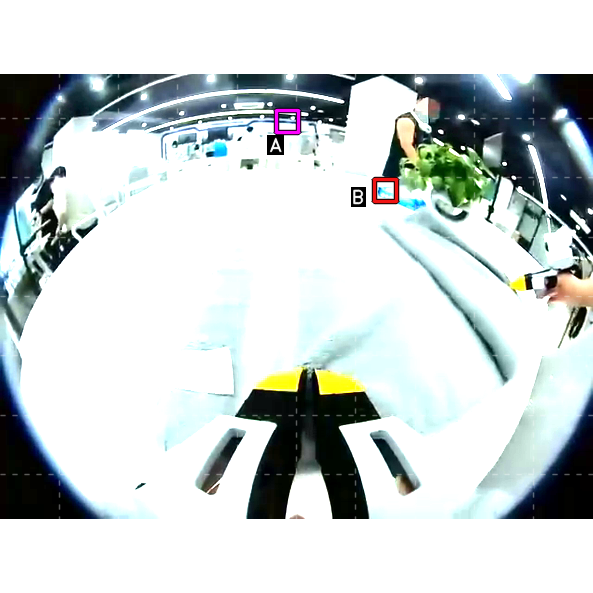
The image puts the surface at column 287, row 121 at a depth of 4214 millimeters.
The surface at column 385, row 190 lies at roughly 571 millimeters from the camera.
